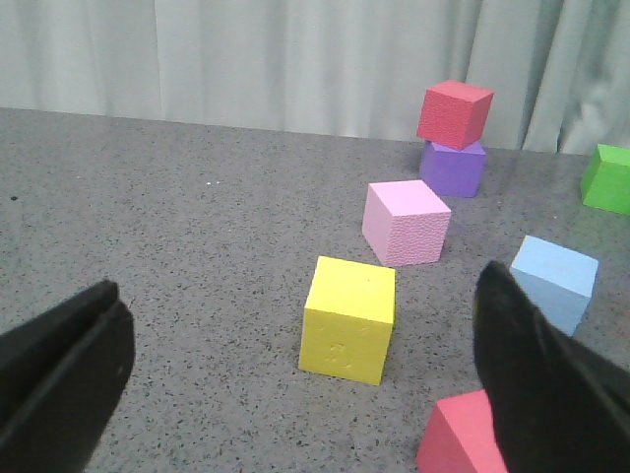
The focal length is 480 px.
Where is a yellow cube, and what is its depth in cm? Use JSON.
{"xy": [350, 303], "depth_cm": 33.1}
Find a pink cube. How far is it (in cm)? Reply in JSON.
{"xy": [406, 217], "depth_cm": 44.2}
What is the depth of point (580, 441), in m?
0.071
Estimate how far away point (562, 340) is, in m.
0.078
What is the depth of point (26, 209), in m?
0.506
